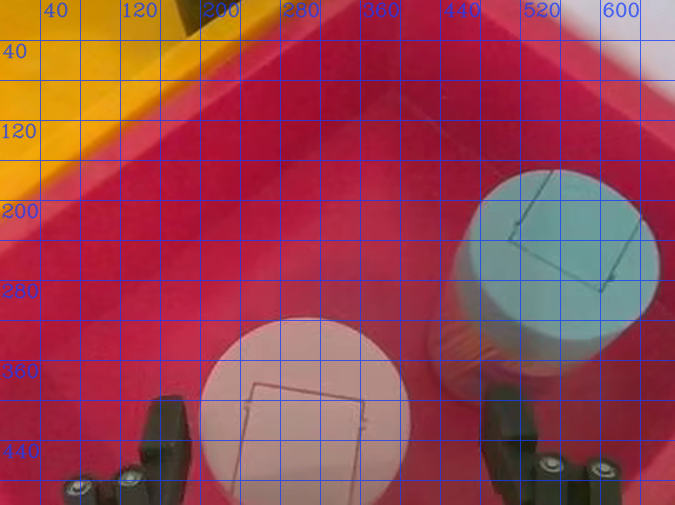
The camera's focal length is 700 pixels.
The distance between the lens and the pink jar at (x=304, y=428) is 0.16 meters.
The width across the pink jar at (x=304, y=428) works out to 0.05 meters.
